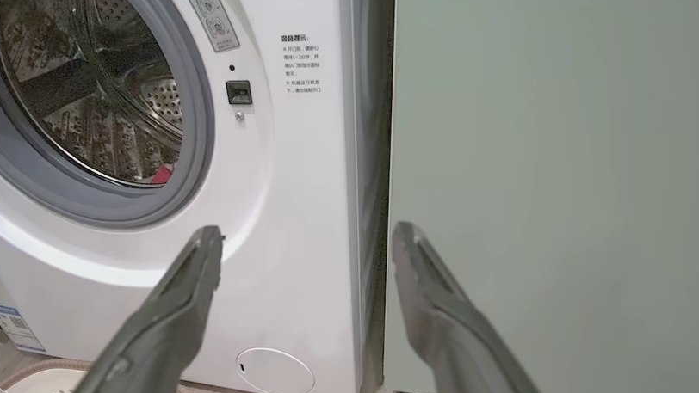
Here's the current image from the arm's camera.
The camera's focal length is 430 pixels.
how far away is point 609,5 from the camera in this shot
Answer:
roughly 29.1 cm
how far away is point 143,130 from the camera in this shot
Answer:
roughly 76.8 cm
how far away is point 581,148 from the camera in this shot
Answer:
roughly 35.3 cm
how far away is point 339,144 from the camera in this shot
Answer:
roughly 36.8 cm
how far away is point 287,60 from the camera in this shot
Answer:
roughly 32.9 cm
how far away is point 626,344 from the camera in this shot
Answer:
roughly 47.4 cm
